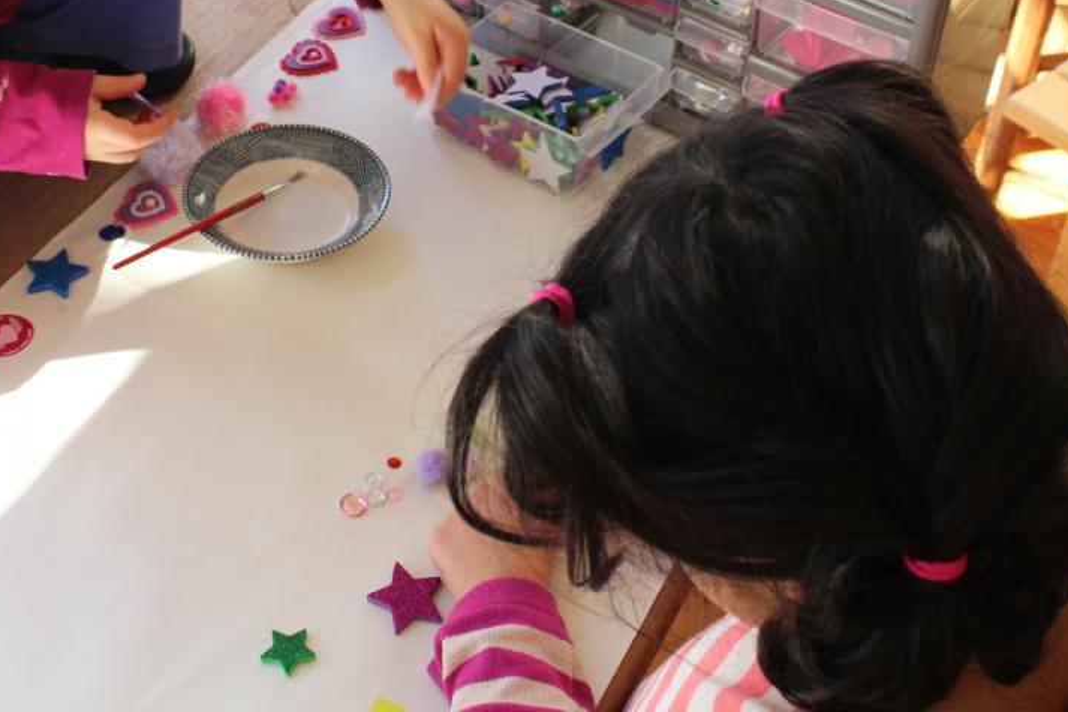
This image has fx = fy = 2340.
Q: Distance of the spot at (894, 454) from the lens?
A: 1.05 m
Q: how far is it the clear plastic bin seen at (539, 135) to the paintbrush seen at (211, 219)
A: 0.22 m
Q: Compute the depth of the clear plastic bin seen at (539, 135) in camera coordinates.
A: 1.53 m
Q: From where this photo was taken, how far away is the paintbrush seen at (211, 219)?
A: 1.49 m
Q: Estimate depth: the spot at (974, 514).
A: 1.04 m
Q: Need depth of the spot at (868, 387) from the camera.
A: 1.06 m
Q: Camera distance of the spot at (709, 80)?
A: 1.61 m
